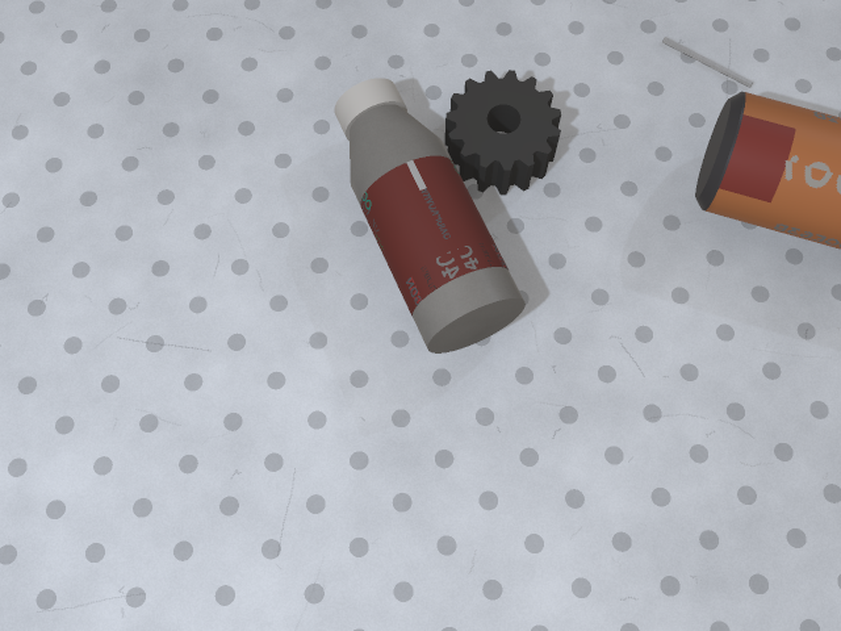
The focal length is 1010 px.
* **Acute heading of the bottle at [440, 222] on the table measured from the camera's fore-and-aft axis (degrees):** 24
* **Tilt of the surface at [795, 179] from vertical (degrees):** 51
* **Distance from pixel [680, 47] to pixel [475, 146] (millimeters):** 123
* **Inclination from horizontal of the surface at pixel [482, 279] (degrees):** 17
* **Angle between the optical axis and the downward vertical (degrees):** 20
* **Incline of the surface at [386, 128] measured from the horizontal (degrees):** 22
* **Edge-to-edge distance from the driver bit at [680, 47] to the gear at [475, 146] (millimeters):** 72
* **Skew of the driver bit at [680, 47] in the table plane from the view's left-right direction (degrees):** 33
